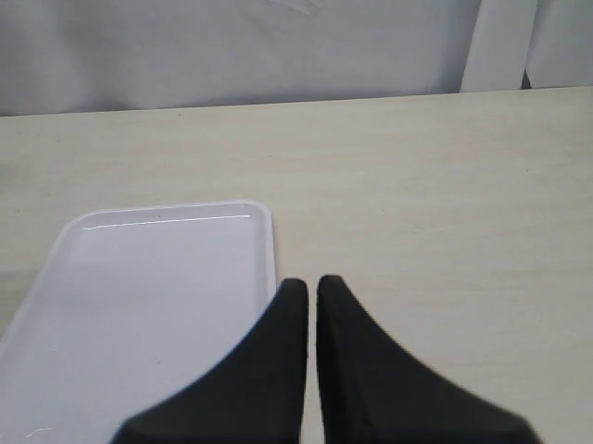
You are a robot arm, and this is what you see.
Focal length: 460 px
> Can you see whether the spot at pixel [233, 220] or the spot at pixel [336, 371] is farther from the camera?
the spot at pixel [233, 220]
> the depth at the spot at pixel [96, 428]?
approximately 28.1 cm
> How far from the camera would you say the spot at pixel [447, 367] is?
approximately 30.8 cm
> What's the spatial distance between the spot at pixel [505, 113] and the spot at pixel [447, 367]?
approximately 45.3 cm
